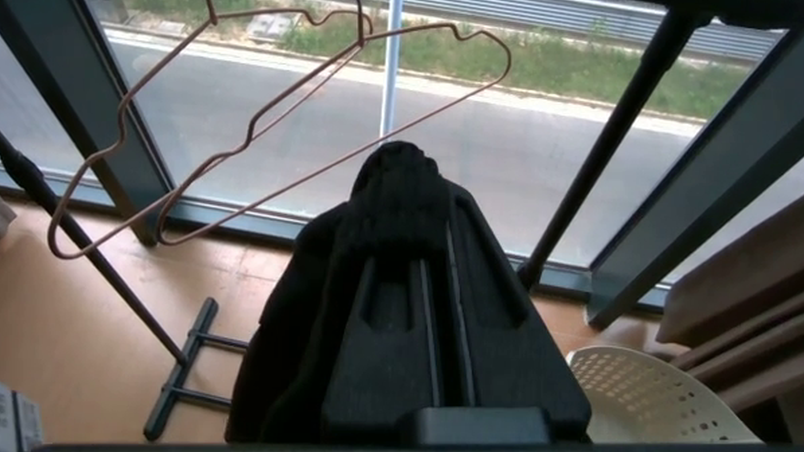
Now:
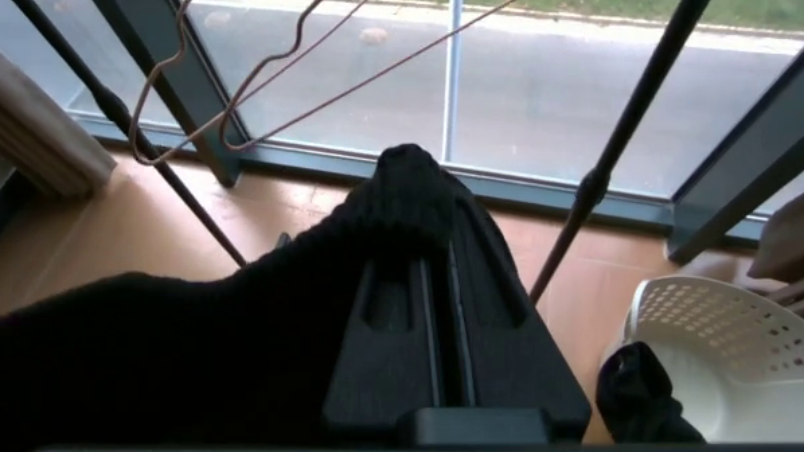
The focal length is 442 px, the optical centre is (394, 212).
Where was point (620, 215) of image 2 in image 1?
[544, 283]
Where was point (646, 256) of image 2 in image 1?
[568, 321]
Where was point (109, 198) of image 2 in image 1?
[3, 255]
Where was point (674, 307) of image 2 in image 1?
[596, 374]
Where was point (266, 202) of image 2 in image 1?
[191, 263]
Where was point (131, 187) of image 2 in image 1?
[30, 243]
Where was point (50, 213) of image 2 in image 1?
out of view
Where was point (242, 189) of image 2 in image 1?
[165, 248]
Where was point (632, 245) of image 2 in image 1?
[555, 311]
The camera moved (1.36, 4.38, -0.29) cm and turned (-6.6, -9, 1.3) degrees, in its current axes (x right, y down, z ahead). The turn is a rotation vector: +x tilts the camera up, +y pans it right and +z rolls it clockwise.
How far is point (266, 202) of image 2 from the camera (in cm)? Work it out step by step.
Match in image 1: (191, 263)
Lens distortion: small
Without the rotation = (191, 263) rotated by (6.6, 9, -1.3) degrees = (272, 214)
Parallax in y = 214 - 202 = 12 px
Pixels from centre = 214 - 212 = 2 px
Depth = (focal length * move down - pixels from centre * move ahead) / parallax = (442 * 4.38 - 2 * (-0.29)) / 12 = (1935.96 - (-0.58)) / 12 = 1936.54 / 12 = 161.4 cm
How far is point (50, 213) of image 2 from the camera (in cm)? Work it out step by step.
Match in image 1: out of view, so can't triangulate
Estimated depth ~ 162.9 cm
